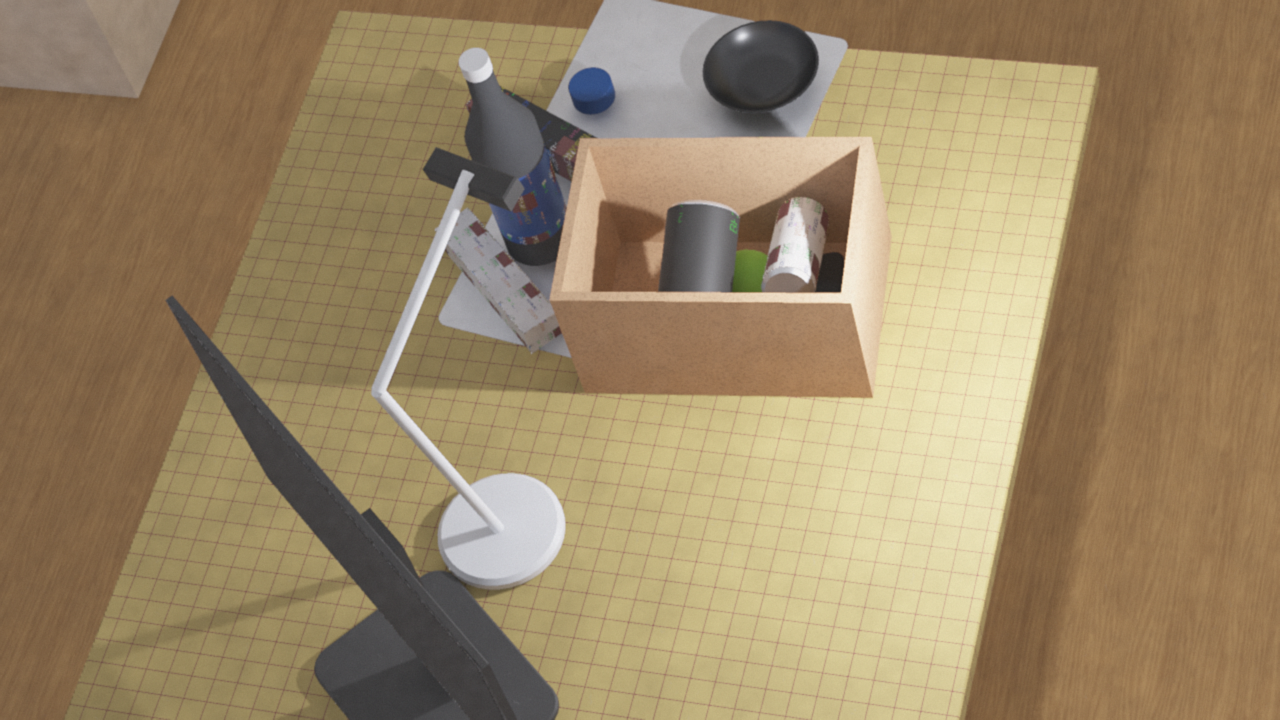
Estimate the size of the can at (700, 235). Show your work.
Physical size: about 9.4 cm
Edge pixels: (694, 292), (704, 201)
Size in the image = sqrt((704 - 694)^2 + (292 - 201)^2) = 92 px
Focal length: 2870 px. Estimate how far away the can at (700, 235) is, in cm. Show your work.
Distance = focal length * physical size / size in the image = 2870 * 9.4 / 92 = 293.2 cm
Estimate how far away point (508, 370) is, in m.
2.997
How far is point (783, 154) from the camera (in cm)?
288.5
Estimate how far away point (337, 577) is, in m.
2.896
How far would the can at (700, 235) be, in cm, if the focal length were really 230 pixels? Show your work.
Distance = focal length * physical size / size in the image = 230 * 9.4 / 92 = 23.5 cm
